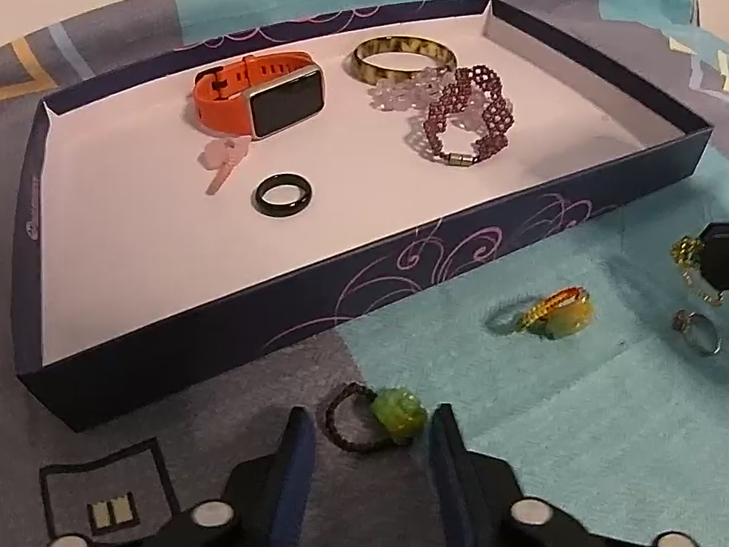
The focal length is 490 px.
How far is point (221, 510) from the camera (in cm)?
7.9
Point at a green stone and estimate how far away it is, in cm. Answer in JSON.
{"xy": [397, 410], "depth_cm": 12.4}
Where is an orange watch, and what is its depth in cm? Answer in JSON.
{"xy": [265, 93], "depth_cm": 19.9}
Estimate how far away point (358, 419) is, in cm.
13.2
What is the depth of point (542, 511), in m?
0.08
